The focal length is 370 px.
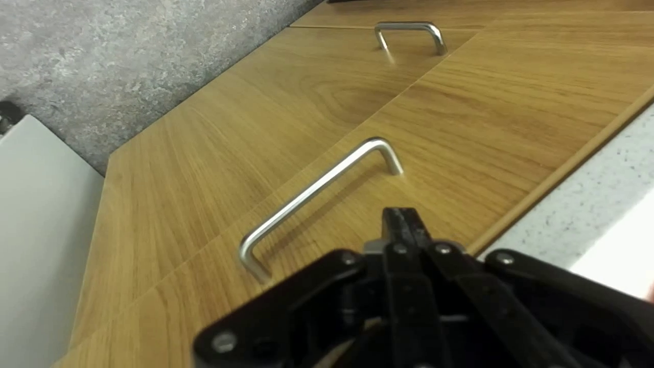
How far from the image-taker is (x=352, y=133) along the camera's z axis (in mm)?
286

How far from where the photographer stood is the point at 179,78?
857 mm

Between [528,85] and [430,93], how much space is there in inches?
2.64

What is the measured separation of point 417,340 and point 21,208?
1.957ft

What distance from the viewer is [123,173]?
0.60 meters

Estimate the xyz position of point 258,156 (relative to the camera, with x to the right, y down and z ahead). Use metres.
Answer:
(-0.074, -0.030, 0.396)

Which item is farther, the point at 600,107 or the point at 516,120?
the point at 516,120

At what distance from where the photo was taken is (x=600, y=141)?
18.0cm

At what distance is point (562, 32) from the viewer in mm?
258

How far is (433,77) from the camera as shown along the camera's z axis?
0.29 metres

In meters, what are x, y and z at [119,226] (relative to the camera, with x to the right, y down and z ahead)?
(-0.245, 0.049, 0.440)

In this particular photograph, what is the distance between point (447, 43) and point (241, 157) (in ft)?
0.80

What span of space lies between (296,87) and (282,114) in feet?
0.20

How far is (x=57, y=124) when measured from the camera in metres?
0.79

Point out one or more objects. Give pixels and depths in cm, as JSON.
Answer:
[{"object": "metal handle", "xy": [314, 189], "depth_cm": 19.8}]

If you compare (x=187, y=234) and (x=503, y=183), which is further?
(x=187, y=234)

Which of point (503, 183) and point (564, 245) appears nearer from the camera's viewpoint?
point (564, 245)

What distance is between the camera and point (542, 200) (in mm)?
172
